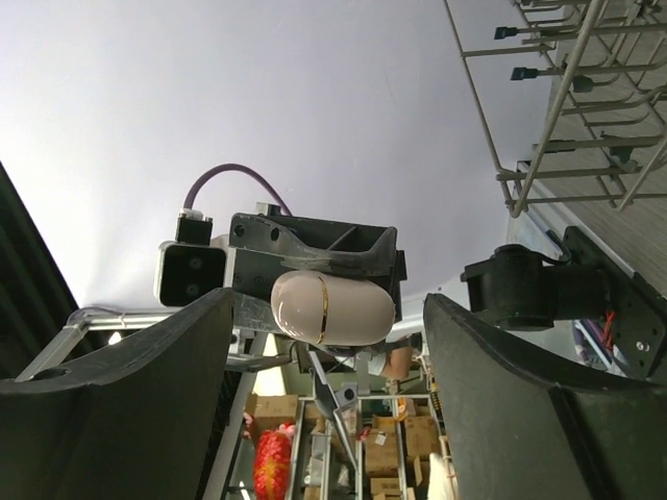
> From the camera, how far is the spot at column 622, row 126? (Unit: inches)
Roughly 16.1 inches.
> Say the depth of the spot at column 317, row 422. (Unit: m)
Estimated at 4.211 meters.
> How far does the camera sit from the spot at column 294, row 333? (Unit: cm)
Roughly 14.5 centimeters.
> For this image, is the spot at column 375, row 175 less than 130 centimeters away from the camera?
Yes
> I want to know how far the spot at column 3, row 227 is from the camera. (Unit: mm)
I'd say 2002 millimeters.
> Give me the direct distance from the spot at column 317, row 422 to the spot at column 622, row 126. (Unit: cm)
428.4 centimeters
